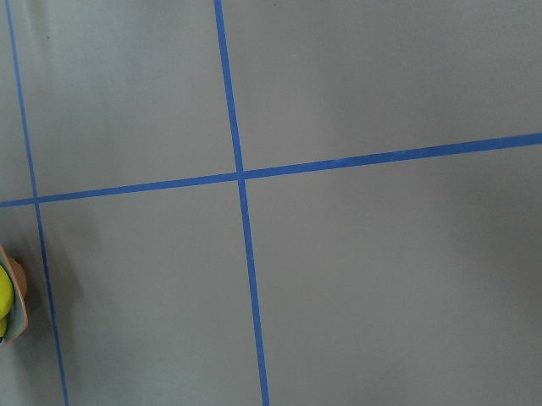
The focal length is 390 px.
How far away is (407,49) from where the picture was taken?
0.39m

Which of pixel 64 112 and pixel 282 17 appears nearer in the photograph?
pixel 282 17

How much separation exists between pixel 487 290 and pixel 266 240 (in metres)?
0.24

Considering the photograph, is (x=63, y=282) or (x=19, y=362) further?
(x=19, y=362)

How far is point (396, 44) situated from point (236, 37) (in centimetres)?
18.6

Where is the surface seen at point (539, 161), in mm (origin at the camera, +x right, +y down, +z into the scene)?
(240, -36, 348)

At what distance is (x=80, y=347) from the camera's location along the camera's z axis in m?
0.65

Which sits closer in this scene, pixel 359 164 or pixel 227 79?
pixel 359 164

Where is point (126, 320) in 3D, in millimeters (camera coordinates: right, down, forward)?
(-220, 180, 593)

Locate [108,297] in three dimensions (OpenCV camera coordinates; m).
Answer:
(-0.251, 0.148, 0.604)

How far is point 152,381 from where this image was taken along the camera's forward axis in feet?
1.91

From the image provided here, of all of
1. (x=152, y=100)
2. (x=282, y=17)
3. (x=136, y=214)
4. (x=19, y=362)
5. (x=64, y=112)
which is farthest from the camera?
(x=19, y=362)

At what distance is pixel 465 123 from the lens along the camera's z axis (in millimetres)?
370

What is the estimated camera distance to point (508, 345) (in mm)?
374

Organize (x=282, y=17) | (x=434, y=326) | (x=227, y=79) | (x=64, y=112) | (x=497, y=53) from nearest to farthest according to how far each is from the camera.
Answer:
(x=497, y=53), (x=434, y=326), (x=282, y=17), (x=227, y=79), (x=64, y=112)

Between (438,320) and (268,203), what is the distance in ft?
0.73

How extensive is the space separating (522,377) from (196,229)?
392 mm

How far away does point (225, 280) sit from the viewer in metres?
0.51

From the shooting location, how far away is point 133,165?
21.82 inches

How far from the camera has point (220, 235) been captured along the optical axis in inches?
19.80

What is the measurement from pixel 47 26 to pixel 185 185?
13.71 inches

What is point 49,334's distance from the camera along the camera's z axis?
67.8cm

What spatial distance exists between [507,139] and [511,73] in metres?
0.06
